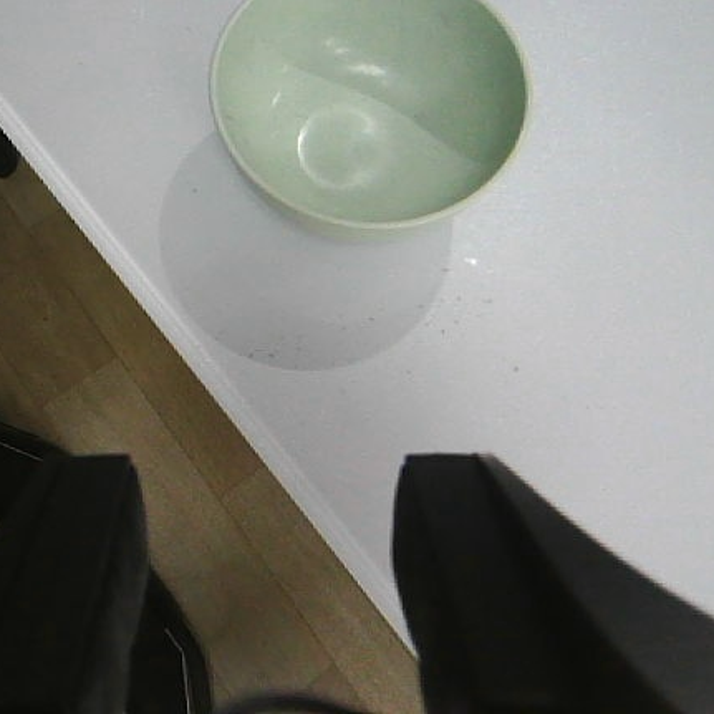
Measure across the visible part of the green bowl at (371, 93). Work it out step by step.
Real size ~ 13.1 cm
Edge pixels: (211, 93), (525, 93)
Size in the image = 525 - 211 = 314 px
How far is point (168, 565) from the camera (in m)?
1.086
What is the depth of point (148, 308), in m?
0.377
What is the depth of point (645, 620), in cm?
7.3
